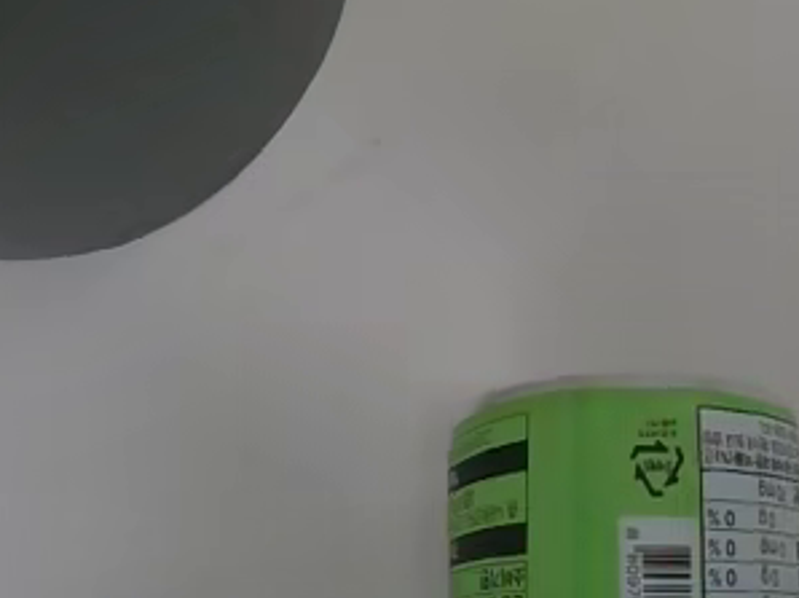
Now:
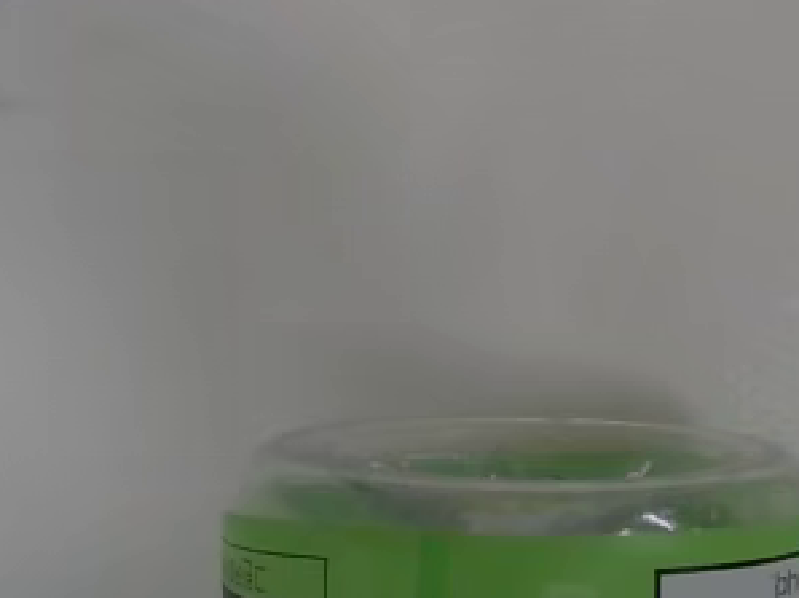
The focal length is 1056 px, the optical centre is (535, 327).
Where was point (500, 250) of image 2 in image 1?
[568, 322]
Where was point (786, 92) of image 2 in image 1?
[747, 211]
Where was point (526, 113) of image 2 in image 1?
[581, 235]
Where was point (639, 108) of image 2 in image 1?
[654, 227]
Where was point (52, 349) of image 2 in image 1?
[264, 408]
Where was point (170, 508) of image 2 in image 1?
[347, 509]
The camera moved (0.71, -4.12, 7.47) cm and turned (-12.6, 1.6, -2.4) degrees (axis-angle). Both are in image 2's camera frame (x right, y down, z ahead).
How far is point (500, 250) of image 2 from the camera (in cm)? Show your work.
Same point in image 1: (568, 322)
Lens distortion: small
Corrected for the turn = (568, 322) rotated by (12.6, -1.6, 2.4) degrees = (544, 87)
Parallax in y = 87 − 250 = -163 px
Pixels from centre = 87 − 327 = -240 px
Depth = (focal length × move down − pixels from centre × move ahead) / parallax = (1056 × (-4.12) − (-240) × 7.47) / (-163) = (-4350.72 − (-1792.8)) / (-163) = -2557.92 / (-163) = 15.7 cm
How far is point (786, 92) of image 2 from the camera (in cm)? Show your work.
Same point in image 1: (747, 211)
Lens distortion: small
Corrected for the turn = (747, 211) rotated by (12.6, -1.6, 2.4) degrees = (736, -24)
Parallax in y = -24 − 92 = -116 px
Pixels from centre = -24 − 327 = -351 px
Depth = (focal length × move down − pixels from centre × move ahead) / parallax = (1056 × (-4.12) − (-351) × 7.47) / (-116) = (-4350.72 − (-2621.97)) / (-116) = -1728.75 / (-116) = 14.9 cm
